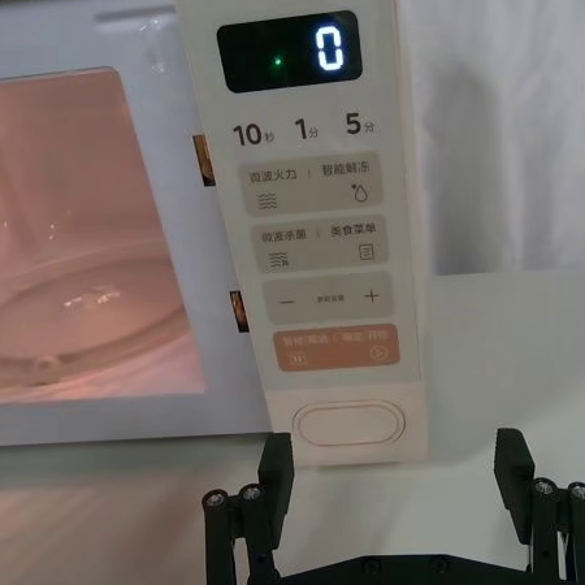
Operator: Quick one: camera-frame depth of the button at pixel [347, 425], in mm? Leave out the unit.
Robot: 265
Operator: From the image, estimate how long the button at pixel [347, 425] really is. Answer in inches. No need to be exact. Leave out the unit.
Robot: 2
